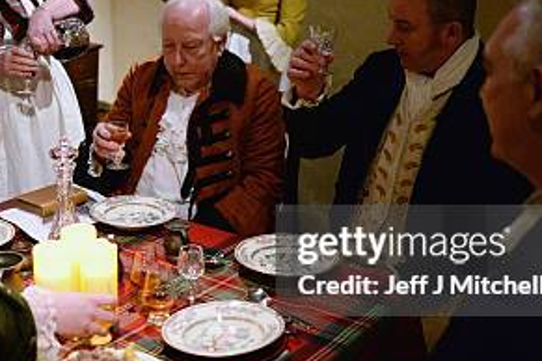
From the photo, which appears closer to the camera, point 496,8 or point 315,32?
point 315,32

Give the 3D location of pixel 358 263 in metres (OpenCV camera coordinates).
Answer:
(0.25, 0.24, 2.30)

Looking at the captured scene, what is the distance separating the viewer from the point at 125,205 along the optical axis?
2641mm

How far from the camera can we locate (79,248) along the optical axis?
1.82 metres

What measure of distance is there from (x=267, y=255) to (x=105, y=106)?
4.21 m

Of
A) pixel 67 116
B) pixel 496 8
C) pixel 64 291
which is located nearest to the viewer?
pixel 64 291

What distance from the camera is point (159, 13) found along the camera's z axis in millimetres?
5999

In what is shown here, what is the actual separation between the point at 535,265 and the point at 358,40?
12.3 feet

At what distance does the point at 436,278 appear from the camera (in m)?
2.59

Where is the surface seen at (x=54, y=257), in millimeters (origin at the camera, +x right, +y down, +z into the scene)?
(-523, 189, 1789)

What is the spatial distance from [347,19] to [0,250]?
11.4ft

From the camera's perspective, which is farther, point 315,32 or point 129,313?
point 315,32

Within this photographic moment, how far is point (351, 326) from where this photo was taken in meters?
1.94

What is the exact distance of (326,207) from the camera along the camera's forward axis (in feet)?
18.0

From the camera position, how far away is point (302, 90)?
290cm

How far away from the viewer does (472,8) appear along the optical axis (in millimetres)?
2737

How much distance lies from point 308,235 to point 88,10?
1964 mm

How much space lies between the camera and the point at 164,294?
199 centimetres

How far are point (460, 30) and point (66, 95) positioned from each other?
1.89 m

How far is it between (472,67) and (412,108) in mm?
278

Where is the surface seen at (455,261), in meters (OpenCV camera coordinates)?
(0.61, 0.27, 2.66)

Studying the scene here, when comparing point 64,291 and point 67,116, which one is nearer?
point 64,291

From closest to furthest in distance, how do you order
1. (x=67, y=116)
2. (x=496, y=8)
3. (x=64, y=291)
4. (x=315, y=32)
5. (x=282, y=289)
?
(x=64, y=291) → (x=282, y=289) → (x=315, y=32) → (x=67, y=116) → (x=496, y=8)
